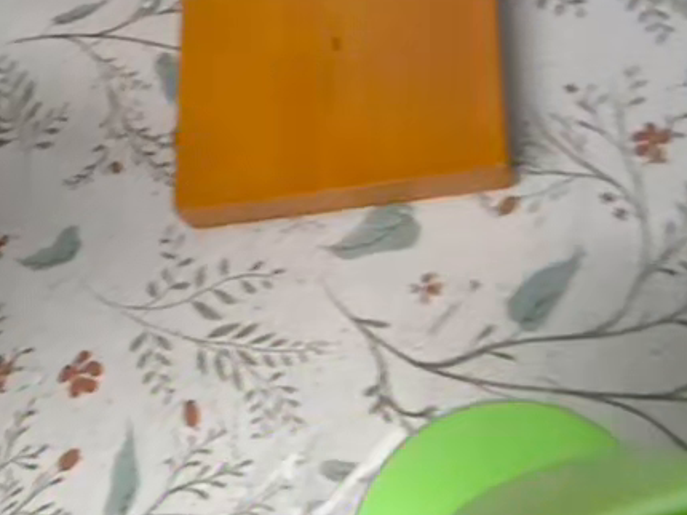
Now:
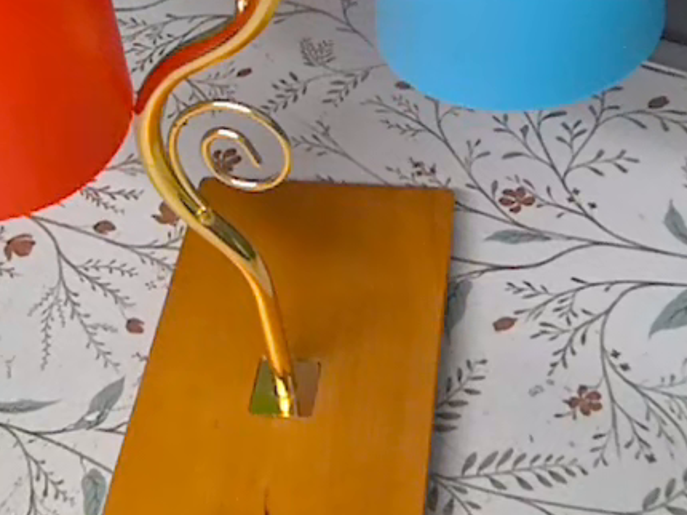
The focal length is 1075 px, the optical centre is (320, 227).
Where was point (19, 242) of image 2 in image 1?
out of view
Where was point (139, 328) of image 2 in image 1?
out of view
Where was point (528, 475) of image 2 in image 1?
out of view
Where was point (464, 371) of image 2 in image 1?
out of view
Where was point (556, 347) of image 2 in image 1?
out of view
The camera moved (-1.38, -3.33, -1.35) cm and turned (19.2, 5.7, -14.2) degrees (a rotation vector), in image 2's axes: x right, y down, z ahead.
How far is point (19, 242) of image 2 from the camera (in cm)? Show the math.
Same point in image 1: out of view, so can't triangulate
Depth ≈ 52.9 cm
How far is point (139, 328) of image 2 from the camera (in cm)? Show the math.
Same point in image 1: out of view, so can't triangulate
Depth ≈ 48.6 cm
